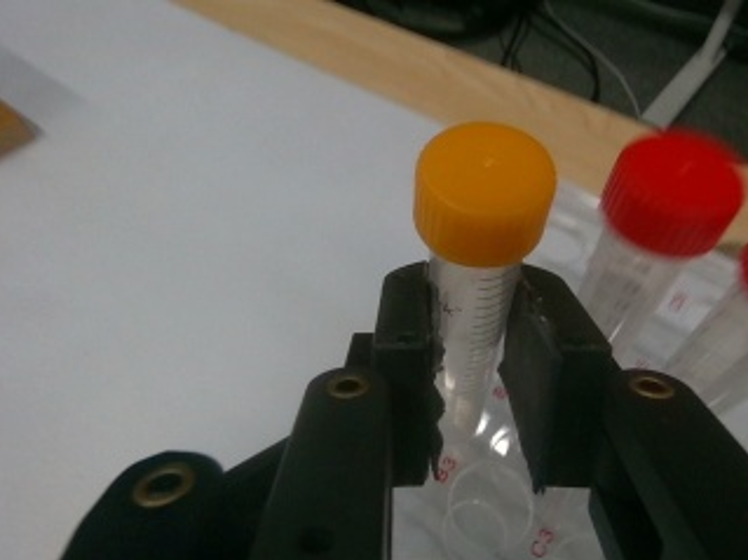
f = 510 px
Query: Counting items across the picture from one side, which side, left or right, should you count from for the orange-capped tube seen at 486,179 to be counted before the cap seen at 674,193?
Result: left
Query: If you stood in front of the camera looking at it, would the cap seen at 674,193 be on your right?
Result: no
